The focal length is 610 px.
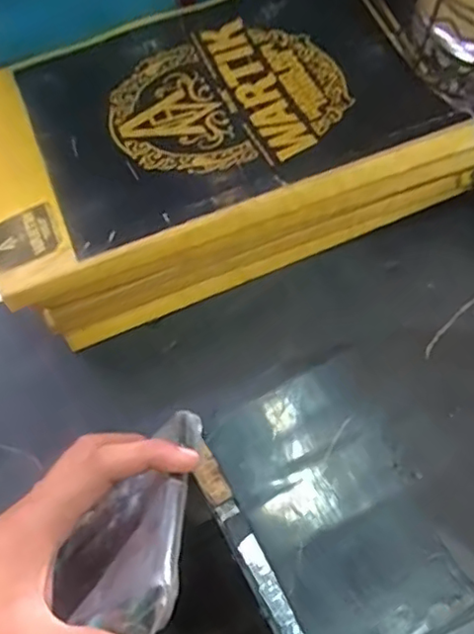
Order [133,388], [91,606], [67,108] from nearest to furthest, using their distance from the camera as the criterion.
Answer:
[91,606]
[133,388]
[67,108]

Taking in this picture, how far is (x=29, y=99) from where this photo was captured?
541mm

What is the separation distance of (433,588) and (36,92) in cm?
50.0

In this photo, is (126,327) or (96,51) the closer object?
(126,327)

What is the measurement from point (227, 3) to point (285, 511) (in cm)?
43.5

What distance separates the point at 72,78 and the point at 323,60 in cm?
20.9

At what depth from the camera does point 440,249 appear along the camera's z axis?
1.631ft

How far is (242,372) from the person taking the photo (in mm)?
467

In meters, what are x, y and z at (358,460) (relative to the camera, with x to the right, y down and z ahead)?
(0.090, 0.106, 0.436)

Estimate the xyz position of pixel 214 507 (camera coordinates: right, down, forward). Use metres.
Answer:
(-0.016, 0.139, 0.431)

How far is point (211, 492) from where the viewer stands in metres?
0.432

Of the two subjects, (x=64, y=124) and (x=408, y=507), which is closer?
(x=408, y=507)

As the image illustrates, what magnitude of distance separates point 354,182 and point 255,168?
7.1 cm

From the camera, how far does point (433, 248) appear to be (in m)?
0.497

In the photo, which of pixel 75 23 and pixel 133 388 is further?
pixel 75 23

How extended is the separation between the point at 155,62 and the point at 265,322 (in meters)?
0.237

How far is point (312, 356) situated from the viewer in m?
0.471

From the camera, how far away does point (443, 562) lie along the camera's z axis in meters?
0.407

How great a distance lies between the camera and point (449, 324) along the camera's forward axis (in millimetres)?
476

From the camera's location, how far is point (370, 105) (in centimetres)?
54.3

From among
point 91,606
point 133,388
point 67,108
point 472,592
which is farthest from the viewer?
point 67,108

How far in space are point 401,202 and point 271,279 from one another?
11.9cm

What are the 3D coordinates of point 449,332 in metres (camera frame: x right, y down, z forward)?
(0.168, 0.013, 0.474)
